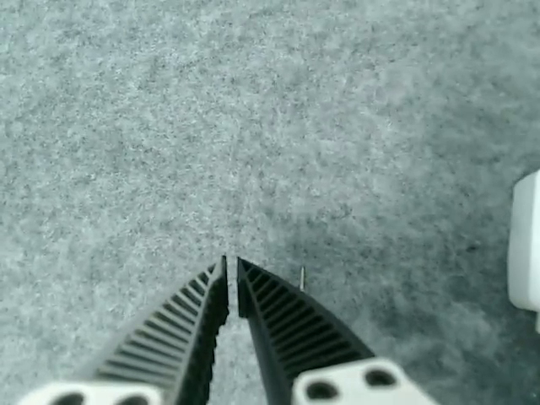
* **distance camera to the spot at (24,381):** 15.1 cm
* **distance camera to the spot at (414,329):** 13.6 cm
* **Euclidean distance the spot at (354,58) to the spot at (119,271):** 12.6 cm
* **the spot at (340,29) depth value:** 15.5 cm
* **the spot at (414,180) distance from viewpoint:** 14.2 cm
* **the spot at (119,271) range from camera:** 15.3 cm
